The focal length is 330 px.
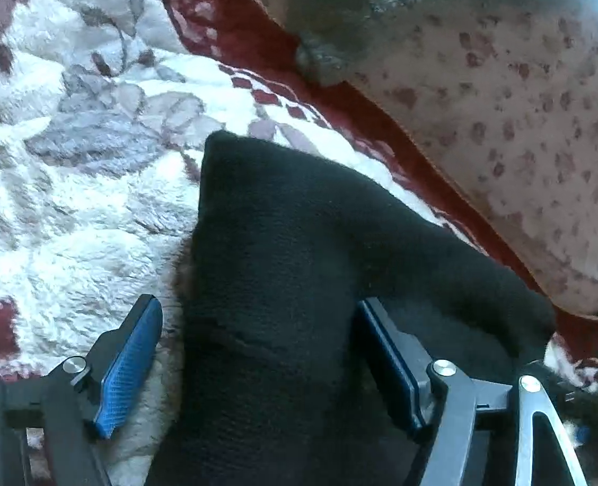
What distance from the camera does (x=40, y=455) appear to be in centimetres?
7.2

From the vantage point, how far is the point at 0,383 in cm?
5.4

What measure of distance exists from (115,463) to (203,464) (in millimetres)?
46

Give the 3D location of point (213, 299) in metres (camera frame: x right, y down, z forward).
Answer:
(-0.026, 0.018, 0.098)

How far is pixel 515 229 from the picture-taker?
44.1 centimetres

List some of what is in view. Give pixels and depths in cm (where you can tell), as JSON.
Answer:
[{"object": "black pants", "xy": [275, 300]}, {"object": "spotted pink quilt", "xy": [525, 114], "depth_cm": 38.2}]

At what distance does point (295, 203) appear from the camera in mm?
117

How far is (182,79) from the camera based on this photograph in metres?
0.24

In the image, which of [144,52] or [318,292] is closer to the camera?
[318,292]

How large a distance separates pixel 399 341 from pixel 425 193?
0.29 metres

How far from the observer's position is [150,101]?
0.20 m

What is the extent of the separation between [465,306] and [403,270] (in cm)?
4.5

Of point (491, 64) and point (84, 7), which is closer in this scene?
point (84, 7)

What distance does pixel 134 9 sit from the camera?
197mm

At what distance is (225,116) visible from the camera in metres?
0.23

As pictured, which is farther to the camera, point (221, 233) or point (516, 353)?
point (516, 353)

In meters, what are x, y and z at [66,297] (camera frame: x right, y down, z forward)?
(-0.094, 0.024, 0.107)

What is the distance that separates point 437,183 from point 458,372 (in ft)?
1.19
